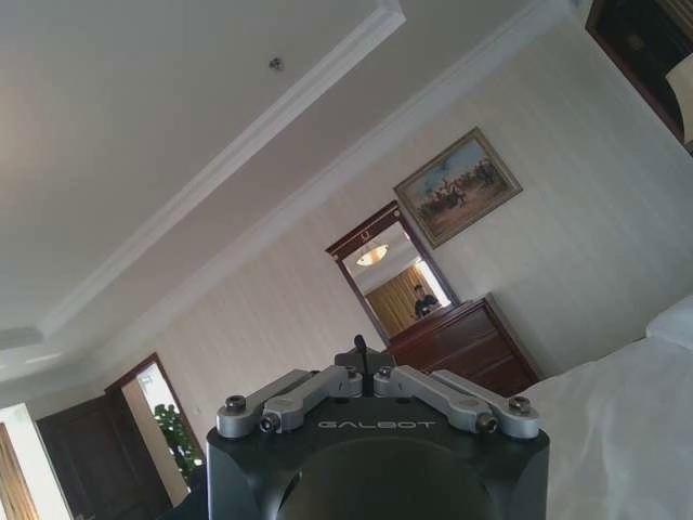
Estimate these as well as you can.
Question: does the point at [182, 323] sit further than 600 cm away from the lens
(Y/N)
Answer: N

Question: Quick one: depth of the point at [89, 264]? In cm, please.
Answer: Close to 322.9 cm.

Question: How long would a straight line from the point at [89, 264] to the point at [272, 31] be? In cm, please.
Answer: I'd say 224.0 cm.

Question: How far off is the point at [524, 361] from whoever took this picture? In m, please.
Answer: It's 2.759 m away.

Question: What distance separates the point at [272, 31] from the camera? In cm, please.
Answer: It's roughly 220.6 cm from the lens.

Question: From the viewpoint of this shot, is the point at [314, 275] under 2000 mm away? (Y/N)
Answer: N

